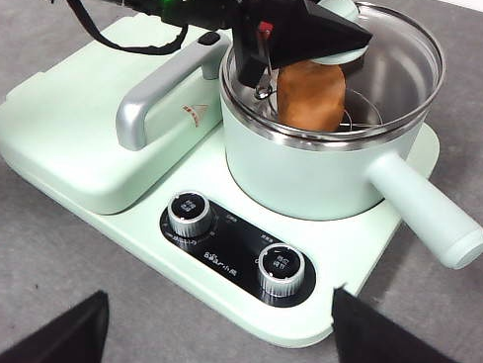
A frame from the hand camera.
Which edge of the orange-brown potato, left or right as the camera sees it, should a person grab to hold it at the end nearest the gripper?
left
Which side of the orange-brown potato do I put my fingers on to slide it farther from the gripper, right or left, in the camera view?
left
